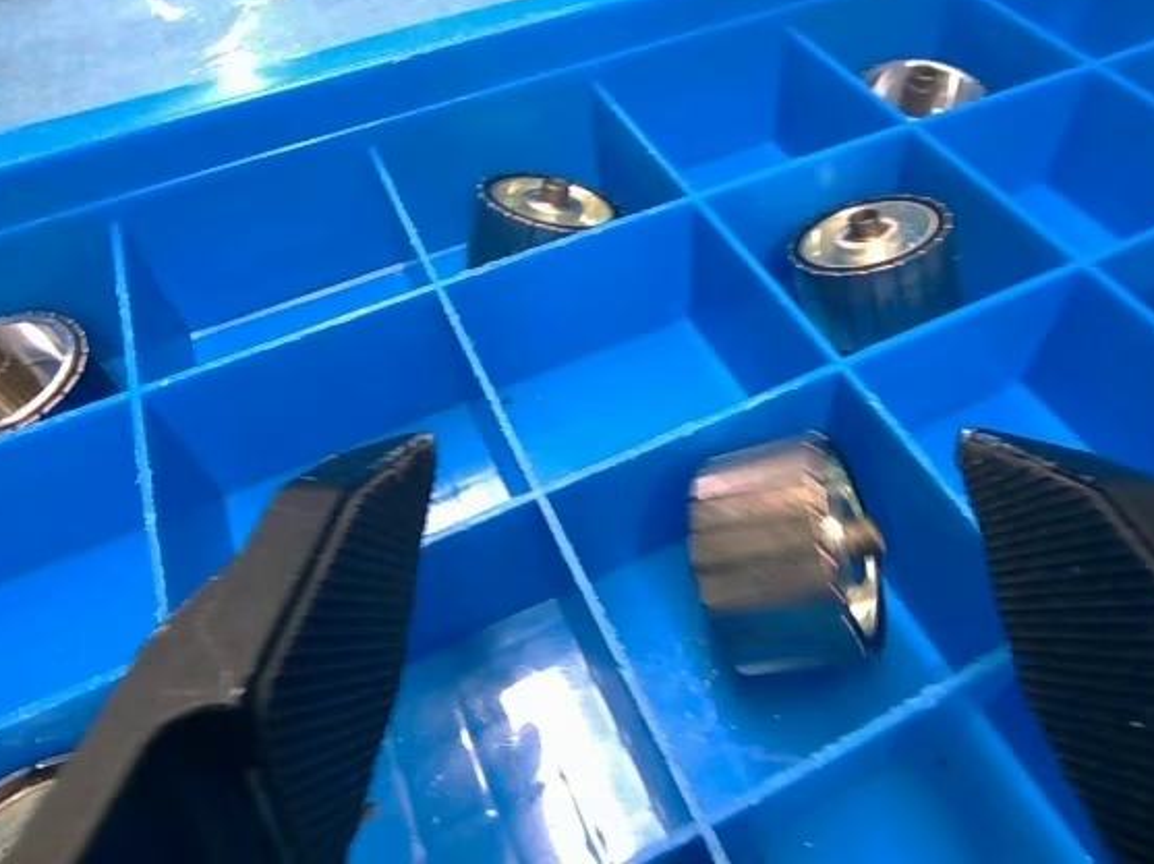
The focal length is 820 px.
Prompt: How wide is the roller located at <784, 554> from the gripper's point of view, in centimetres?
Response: 3.0 centimetres.

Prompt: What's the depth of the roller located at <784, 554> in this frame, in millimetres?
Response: 124 millimetres.

